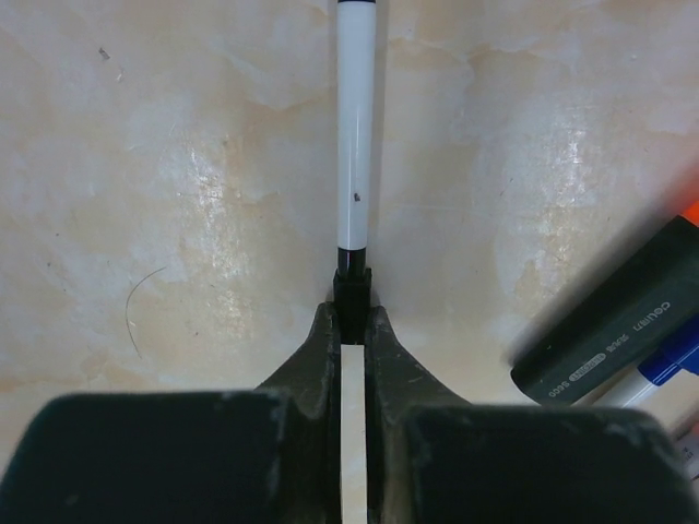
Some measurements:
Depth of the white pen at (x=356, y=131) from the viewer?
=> approximately 12.0 centimeters
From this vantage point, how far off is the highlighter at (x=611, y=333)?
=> approximately 13.0 centimeters
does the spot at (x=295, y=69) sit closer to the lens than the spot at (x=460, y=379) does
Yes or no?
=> yes
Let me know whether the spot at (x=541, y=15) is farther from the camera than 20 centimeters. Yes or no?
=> no
